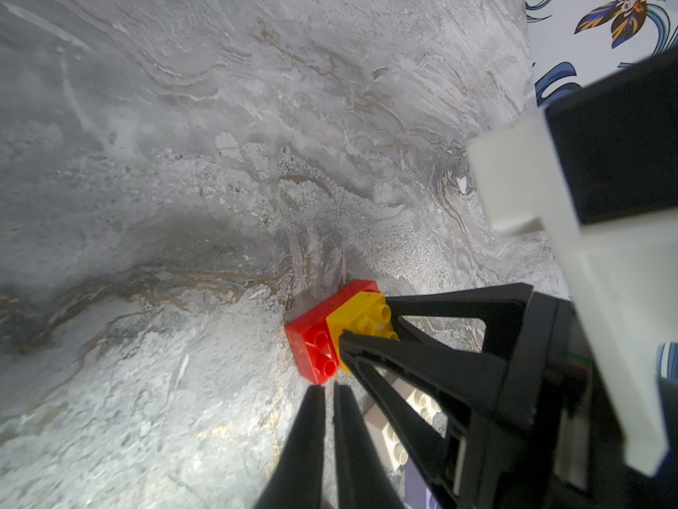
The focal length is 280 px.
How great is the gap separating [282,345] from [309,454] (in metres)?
0.101

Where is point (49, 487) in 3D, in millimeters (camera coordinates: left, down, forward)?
(106, 80, 105)

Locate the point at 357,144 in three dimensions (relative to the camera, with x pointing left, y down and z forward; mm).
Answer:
(-14, -76, 208)

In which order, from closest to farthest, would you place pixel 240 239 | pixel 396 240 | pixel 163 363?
pixel 163 363 → pixel 240 239 → pixel 396 240

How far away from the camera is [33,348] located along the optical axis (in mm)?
101

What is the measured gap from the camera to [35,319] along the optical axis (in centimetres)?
10.2

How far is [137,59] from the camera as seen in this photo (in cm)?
12.1

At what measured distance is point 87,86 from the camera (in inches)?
4.33

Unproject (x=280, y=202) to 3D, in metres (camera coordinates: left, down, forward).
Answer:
(0.035, -0.029, 0.166)

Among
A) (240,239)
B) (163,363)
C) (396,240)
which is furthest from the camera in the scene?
(396,240)

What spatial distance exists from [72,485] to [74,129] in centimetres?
12.8

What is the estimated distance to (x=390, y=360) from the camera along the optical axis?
13.7 centimetres

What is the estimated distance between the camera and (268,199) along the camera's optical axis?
0.161m

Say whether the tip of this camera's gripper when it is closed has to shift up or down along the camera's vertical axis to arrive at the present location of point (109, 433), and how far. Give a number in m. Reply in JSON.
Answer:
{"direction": "down", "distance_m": 0.021}

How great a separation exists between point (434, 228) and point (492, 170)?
0.183 m

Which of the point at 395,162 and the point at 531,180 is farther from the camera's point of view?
the point at 395,162

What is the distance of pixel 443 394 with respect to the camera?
12.0cm

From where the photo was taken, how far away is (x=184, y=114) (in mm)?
133

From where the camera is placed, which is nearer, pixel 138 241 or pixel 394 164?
pixel 138 241

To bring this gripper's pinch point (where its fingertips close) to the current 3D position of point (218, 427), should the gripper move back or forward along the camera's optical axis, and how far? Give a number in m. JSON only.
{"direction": "forward", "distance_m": 0.045}

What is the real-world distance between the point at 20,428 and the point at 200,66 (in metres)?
0.157

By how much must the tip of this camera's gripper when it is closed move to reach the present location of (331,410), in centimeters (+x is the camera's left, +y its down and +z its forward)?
(0.2, 4.7, 8.9)

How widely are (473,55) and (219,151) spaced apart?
1.125ft

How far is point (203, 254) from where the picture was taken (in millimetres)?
138

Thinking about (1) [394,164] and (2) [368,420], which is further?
(1) [394,164]

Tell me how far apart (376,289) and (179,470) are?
13.7 centimetres

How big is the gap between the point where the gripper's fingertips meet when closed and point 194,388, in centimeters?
7.7
